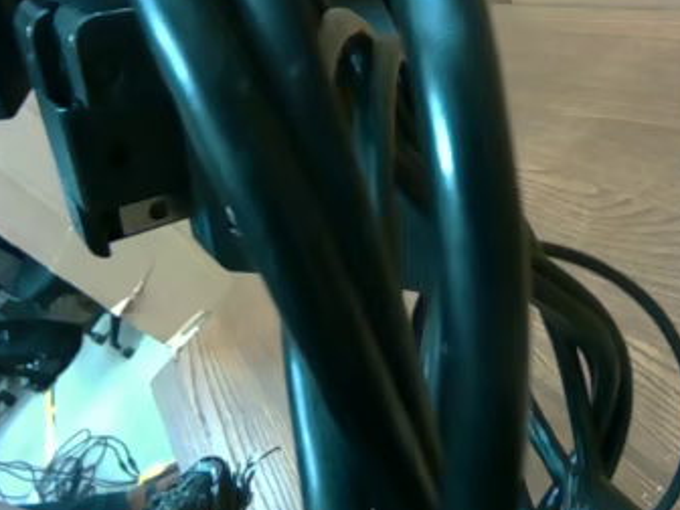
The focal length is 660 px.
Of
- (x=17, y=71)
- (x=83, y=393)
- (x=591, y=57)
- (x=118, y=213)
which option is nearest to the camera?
(x=118, y=213)

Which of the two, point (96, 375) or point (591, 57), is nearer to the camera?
point (591, 57)

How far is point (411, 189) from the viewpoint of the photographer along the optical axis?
124mm

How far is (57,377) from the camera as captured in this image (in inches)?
142.58

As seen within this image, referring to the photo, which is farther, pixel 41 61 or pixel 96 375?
pixel 96 375

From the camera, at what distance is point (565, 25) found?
2.864 ft

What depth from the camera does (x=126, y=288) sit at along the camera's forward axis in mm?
978

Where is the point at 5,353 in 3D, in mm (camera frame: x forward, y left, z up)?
(3604, 1724, -510)

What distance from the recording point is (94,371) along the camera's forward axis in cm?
337.4

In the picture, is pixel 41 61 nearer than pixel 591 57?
Yes

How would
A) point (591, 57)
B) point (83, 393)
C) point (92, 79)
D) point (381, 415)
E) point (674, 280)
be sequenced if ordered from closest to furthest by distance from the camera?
point (381, 415) → point (92, 79) → point (674, 280) → point (591, 57) → point (83, 393)

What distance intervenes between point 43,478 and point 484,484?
10.965ft

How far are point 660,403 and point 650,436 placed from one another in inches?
1.03

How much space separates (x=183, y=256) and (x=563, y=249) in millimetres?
581

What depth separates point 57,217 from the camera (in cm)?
90.2

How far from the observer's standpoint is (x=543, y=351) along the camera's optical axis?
1.875ft

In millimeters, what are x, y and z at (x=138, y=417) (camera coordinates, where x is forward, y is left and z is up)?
(2791, 813, -668)

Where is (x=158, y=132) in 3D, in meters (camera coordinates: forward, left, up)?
(0.166, 0.044, 0.030)

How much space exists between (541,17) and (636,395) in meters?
0.636

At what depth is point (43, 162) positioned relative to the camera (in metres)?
0.869

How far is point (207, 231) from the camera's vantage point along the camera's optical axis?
6.68 inches

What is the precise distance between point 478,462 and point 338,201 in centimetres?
3.6

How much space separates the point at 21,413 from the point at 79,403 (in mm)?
631
